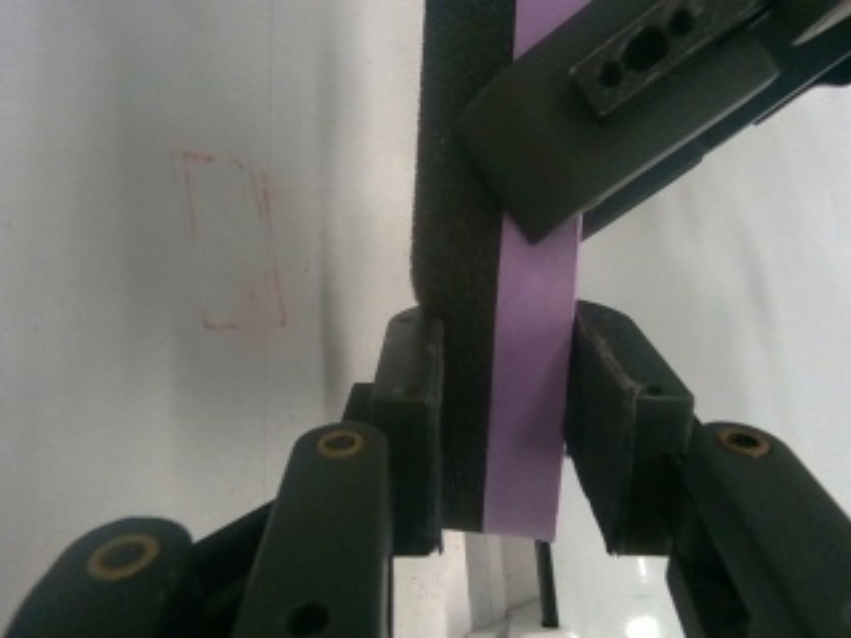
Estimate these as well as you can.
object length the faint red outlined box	46 millimetres
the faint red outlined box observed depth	148 millimetres
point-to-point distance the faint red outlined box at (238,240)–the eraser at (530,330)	90 millimetres
